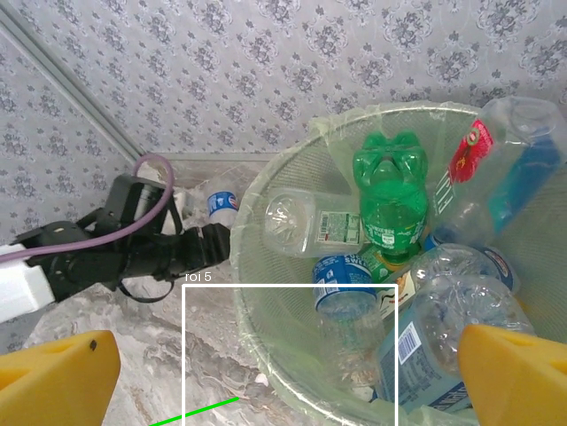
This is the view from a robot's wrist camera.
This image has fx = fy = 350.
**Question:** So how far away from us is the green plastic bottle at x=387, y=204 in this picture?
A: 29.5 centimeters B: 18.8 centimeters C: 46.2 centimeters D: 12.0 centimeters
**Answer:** A

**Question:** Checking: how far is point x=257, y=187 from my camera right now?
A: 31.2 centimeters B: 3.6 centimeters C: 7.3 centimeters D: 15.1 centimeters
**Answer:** A

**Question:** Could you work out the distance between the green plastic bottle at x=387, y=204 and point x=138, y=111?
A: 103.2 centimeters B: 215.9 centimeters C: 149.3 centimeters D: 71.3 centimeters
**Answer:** D

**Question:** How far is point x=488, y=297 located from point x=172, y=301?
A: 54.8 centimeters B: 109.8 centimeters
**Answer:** A

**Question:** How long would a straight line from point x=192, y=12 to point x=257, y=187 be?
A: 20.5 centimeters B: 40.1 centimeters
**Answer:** B

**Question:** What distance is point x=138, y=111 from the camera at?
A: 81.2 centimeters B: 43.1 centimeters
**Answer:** A

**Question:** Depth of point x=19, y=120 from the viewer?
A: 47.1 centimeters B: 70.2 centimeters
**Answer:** B

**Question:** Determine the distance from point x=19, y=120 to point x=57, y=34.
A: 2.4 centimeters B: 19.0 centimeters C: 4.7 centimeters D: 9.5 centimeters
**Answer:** B

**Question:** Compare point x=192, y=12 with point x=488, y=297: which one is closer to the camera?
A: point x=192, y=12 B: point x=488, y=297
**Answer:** B

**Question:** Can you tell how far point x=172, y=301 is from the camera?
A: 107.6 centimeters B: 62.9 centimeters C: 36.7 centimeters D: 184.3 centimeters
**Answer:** B

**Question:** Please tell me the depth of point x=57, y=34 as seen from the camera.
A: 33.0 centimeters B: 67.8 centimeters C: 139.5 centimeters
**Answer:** B

